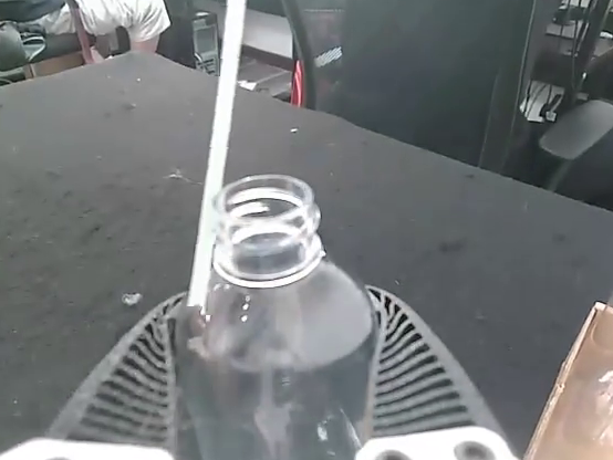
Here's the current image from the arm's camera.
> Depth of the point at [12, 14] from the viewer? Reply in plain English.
From where the picture was taken, the point at [12, 14] is about 107.7 cm away.
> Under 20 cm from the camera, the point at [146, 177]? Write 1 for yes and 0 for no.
0
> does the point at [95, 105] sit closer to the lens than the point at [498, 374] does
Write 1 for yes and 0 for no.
0
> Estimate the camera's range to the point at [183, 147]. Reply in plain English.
Measured from the camera, the point at [183, 147] is 46.2 cm away.
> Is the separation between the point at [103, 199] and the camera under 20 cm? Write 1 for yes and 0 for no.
0
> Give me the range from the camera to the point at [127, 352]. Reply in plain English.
The point at [127, 352] is at a depth of 10.0 cm.
